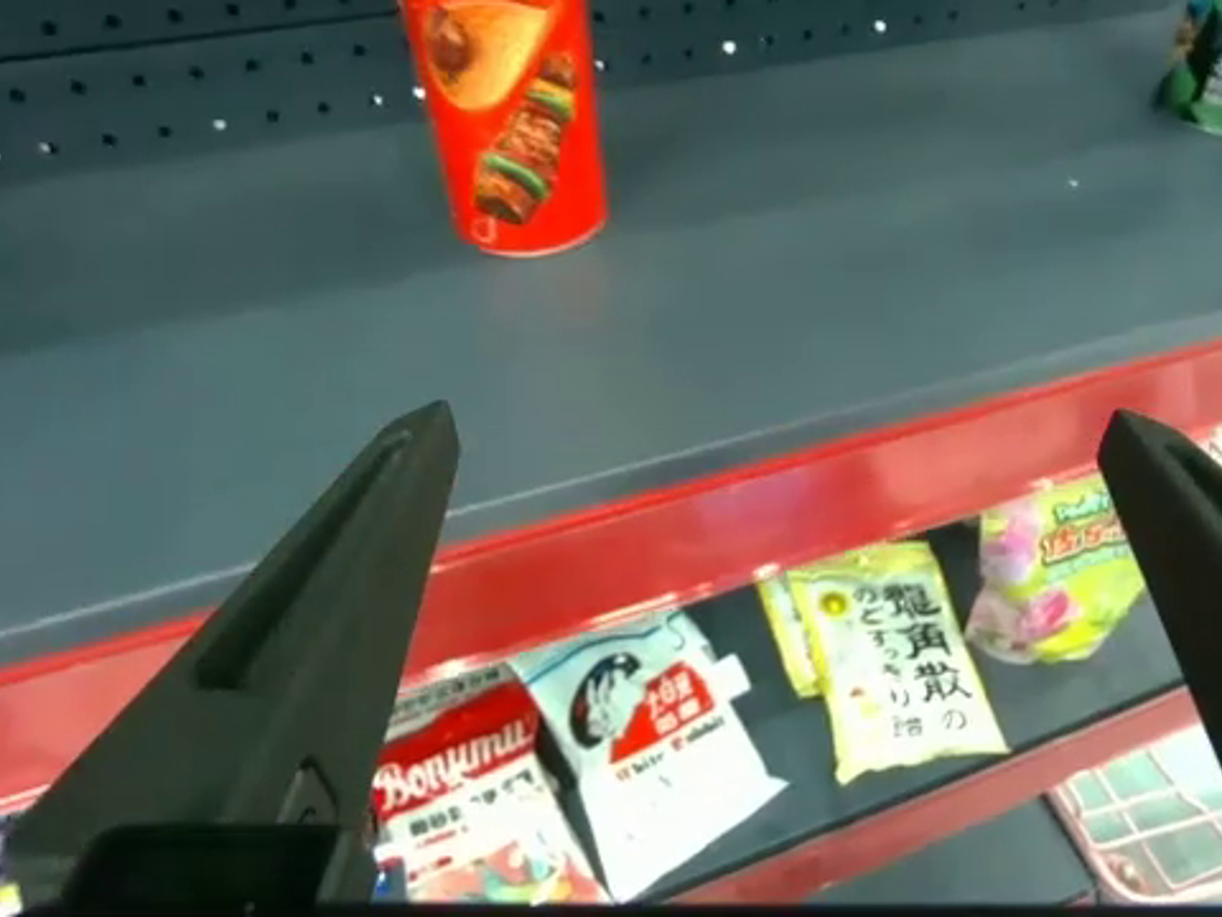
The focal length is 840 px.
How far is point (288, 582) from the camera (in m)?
0.09
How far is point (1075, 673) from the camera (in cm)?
66.6
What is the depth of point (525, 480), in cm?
25.9
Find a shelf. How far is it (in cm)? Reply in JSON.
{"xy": [877, 281], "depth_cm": 33.2}
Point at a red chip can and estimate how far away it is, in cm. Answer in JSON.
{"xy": [507, 115], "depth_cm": 30.5}
